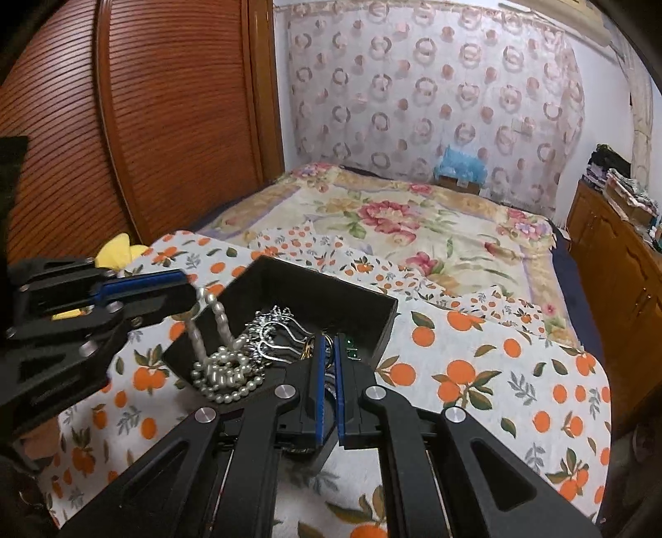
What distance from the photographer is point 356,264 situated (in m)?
0.662

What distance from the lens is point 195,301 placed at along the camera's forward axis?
0.415 ft

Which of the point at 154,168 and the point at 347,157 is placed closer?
the point at 154,168

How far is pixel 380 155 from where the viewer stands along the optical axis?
180.1 cm

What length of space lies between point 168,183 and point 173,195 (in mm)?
57

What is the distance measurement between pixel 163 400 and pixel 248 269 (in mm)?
147

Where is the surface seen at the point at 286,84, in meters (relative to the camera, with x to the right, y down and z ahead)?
(-0.362, -1.636, 1.655)

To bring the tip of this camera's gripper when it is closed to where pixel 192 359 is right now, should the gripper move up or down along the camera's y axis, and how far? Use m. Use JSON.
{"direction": "down", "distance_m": 0.027}

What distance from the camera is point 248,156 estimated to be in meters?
1.106

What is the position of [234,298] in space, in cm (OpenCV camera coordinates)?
(-8.0, 1.6, 20.4)

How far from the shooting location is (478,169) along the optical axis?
146.2cm

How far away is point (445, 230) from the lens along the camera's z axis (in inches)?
34.84

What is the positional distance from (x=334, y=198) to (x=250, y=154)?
48.0 cm

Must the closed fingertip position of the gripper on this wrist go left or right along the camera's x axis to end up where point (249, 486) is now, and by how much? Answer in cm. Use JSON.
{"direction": "left", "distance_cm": 1.9}

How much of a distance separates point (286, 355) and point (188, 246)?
25.4cm

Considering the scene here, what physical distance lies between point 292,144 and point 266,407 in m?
2.353

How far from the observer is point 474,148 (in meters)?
1.442

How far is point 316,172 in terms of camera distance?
1.252 meters

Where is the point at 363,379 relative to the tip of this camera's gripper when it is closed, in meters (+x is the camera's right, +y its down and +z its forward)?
(0.011, 0.000, -0.041)

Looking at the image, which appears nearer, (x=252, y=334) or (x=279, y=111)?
(x=252, y=334)

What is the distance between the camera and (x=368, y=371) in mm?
94

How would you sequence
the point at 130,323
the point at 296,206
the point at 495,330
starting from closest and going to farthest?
the point at 130,323
the point at 495,330
the point at 296,206

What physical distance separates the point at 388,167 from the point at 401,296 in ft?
6.134

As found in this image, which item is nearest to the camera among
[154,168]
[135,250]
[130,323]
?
[130,323]

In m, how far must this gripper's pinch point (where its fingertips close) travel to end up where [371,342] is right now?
0.084

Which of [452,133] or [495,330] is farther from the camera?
[452,133]

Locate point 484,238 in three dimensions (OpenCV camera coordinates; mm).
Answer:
(599, -159, 846)
